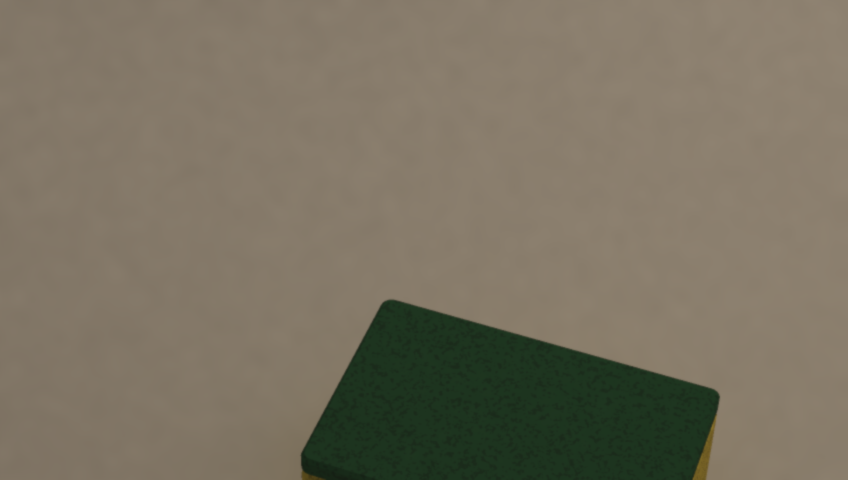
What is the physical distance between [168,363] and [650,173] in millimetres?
165

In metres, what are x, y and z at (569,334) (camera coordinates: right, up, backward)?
(0.042, -0.027, -0.603)

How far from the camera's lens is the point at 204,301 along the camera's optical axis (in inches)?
24.03

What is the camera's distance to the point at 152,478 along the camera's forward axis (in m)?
0.563

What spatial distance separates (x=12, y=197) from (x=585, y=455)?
21.5cm

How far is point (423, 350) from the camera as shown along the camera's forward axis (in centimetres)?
54.7

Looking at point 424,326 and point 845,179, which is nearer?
point 424,326

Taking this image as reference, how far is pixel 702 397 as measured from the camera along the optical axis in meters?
0.536

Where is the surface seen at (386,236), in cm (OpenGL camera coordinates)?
(-1.1, 0.1, -63.1)

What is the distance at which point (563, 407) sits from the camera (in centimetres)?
53.3

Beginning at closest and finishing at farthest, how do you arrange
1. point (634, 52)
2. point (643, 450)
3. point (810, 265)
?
1. point (643, 450)
2. point (810, 265)
3. point (634, 52)

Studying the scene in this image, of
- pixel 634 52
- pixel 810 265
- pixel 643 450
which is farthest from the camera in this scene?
pixel 634 52

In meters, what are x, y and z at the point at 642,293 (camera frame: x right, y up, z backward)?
(0.064, -0.016, -0.615)

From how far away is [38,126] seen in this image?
66.4cm

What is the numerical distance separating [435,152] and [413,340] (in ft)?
0.399

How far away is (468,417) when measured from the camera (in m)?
0.530

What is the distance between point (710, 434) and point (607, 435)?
0.030 meters

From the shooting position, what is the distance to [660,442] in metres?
0.525

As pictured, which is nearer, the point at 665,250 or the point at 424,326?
the point at 424,326

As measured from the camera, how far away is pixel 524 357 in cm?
54.5

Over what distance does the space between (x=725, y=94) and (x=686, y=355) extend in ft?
0.384

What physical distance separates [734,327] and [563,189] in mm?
74
